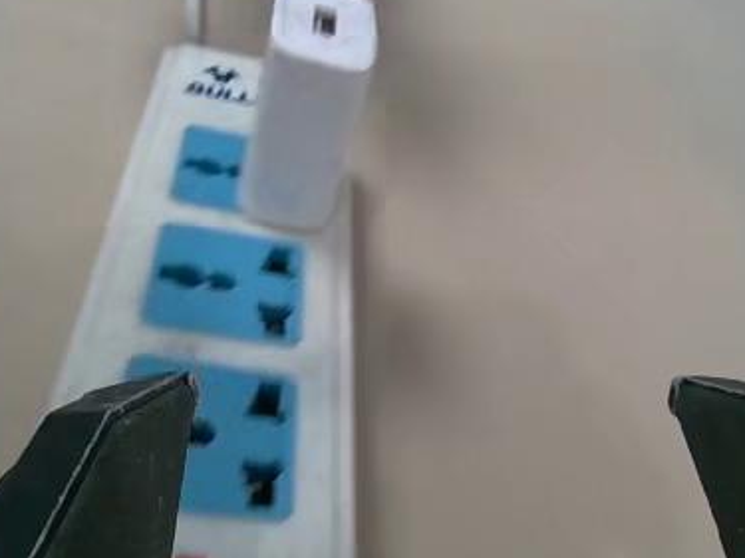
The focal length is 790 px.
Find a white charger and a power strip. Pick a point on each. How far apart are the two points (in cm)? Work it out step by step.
White charger: at (320, 52), depth ≈ 17.9 cm
Power strip: at (211, 292), depth ≈ 18.5 cm
Difference across the image ≈ 6.1 cm
Depth difference = 18.5 - 17.9 = 0.6 cm
Distance = sqrt(difference across the image^2 + depth difference^2) = sqrt(6.1^2 + 0.6^2) = 6.1 cm
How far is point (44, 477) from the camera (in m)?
0.068
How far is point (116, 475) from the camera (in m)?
0.074
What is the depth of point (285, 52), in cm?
17.7
